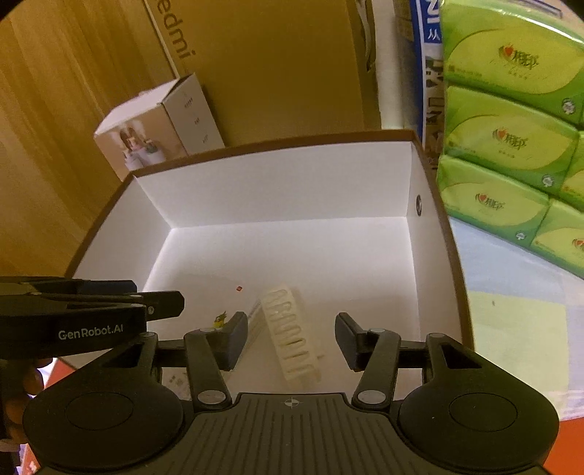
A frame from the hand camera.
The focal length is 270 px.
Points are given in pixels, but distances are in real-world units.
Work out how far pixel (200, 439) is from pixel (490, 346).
Close to 25.4 centimeters.
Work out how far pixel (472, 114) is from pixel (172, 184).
Close to 33.8 centimeters.
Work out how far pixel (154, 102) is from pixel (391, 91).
Close to 35.2 centimeters.
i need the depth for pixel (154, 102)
26.9 centimeters, roughly.
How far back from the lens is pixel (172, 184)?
I'd say 31.1 centimeters.
